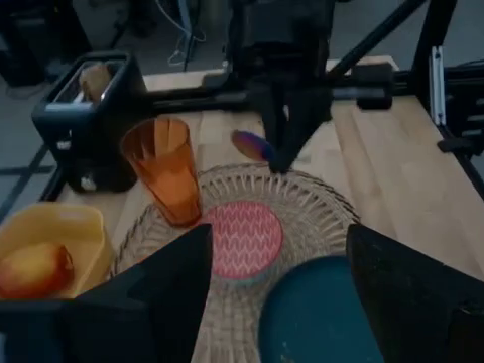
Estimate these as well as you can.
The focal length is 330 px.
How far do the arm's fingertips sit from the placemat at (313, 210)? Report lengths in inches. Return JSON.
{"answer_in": 16.6}
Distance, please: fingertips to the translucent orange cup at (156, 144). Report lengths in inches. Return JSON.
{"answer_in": 15.9}
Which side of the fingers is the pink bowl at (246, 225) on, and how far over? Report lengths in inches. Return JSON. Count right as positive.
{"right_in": -1.0}
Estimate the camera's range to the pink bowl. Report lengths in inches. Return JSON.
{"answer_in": 17.5}
